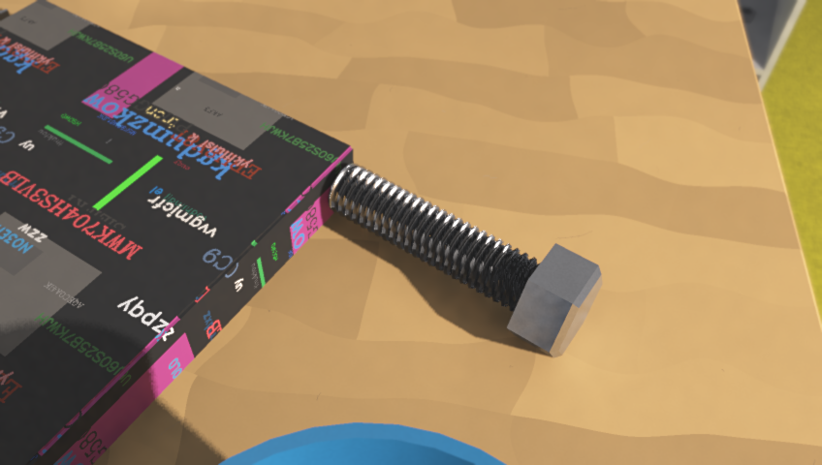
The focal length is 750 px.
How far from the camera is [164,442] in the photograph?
22.5 centimetres

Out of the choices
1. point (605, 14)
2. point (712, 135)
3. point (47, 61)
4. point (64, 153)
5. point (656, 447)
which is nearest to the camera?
point (656, 447)

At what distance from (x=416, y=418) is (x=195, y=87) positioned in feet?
0.509

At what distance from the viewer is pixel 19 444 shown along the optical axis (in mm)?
199

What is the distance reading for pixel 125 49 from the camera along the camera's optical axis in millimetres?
308

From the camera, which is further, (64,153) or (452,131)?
(452,131)

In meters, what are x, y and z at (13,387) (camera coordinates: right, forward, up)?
(-0.110, 0.209, -0.043)

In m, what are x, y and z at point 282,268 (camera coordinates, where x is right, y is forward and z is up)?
(-0.046, 0.269, -0.013)

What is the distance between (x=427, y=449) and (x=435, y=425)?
9.9 cm

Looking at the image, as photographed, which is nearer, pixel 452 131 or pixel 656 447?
pixel 656 447

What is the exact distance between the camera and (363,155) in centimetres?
30.7

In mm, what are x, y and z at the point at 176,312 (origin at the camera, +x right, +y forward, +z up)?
(-70, 227, -24)

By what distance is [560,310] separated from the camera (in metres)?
0.227

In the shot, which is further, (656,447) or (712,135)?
(712,135)

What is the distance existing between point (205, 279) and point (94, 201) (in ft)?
0.175

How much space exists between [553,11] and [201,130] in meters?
0.193

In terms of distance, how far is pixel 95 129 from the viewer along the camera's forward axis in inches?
10.91

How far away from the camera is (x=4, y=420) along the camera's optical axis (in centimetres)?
20.3

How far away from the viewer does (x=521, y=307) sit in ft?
0.764

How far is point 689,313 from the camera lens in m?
0.262

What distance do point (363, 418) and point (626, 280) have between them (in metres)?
0.107

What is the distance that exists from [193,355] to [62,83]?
0.128m

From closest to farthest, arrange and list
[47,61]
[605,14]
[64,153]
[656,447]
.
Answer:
[656,447] < [64,153] < [47,61] < [605,14]
